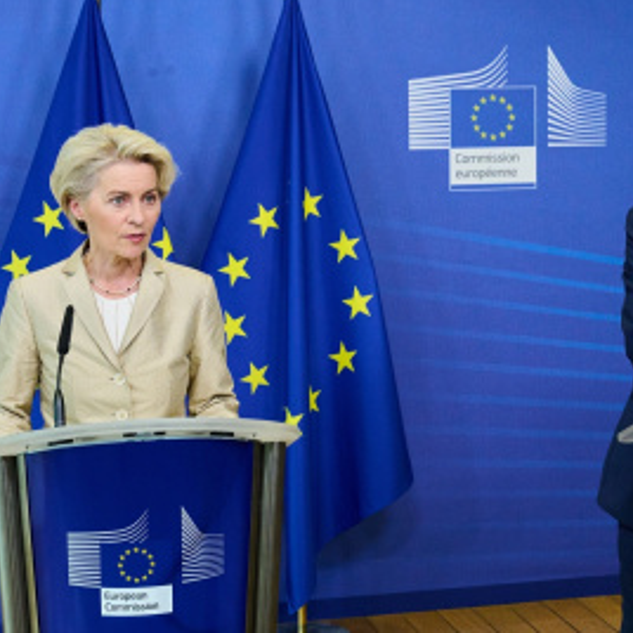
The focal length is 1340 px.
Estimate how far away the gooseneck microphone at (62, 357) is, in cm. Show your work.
Edges: (67, 305), (58, 427)
Actual span across the view ≈ 21.9 cm
Apparent span = sqrt((67 - 58)^2 + (427 - 305)^2) = 122 px
Distance from the camera = focal length * actual span / apparent span = 1340 * 21.9 / 122 = 240.5 cm
